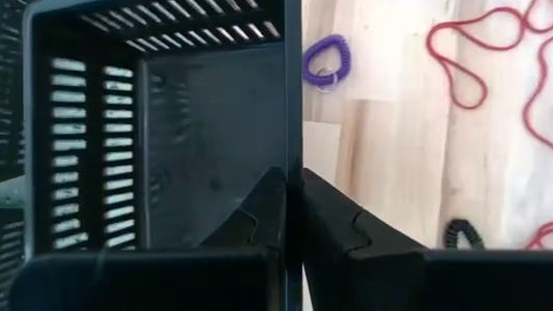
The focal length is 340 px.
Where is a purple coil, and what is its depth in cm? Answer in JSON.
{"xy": [335, 40], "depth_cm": 33.1}
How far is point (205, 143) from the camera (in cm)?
16.0
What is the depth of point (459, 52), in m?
0.297
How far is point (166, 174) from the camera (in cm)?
16.6
